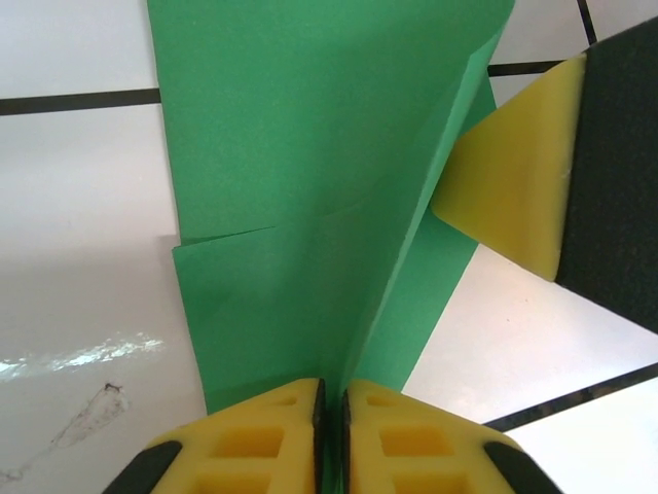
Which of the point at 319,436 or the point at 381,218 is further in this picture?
the point at 381,218

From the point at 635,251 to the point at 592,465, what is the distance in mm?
90

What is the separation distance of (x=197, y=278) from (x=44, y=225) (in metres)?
0.04

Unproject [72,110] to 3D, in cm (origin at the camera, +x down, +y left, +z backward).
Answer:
(-3.2, 5.9, -9.4)

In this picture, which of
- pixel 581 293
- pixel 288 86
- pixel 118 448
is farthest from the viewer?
pixel 288 86

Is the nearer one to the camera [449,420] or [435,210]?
[449,420]

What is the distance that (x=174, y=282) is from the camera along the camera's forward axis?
94 mm

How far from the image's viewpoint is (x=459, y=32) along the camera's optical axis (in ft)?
0.40

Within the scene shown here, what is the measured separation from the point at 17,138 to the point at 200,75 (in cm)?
4.4

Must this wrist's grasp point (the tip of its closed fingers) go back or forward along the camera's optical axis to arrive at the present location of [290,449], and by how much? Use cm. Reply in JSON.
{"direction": "back", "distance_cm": 3.2}

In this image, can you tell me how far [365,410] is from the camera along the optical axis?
74 mm

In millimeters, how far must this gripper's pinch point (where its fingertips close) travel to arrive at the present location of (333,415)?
5

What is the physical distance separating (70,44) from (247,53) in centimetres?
4.1

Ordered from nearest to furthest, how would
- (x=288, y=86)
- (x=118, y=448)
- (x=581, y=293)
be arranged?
1. (x=581, y=293)
2. (x=118, y=448)
3. (x=288, y=86)

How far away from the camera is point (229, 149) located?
10.1 centimetres

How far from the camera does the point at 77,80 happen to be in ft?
0.31

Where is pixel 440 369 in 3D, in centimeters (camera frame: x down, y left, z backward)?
(3.2, -3.0, -10.6)

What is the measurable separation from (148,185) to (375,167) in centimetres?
5.7

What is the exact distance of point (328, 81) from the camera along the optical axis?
0.11 meters

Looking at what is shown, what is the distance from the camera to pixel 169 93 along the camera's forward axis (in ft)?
0.33

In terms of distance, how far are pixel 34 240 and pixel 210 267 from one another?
1.49 inches

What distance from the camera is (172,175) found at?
0.10 m

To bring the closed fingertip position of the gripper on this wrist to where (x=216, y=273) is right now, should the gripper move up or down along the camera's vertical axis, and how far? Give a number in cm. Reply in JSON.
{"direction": "up", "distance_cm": 2.9}

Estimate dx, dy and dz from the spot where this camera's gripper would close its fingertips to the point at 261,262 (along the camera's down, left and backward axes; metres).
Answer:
(-0.031, 0.017, -0.004)

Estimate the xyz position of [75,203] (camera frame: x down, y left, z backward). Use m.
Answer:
(-0.010, 0.057, -0.091)

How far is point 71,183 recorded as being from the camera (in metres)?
0.09

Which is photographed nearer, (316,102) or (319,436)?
(319,436)
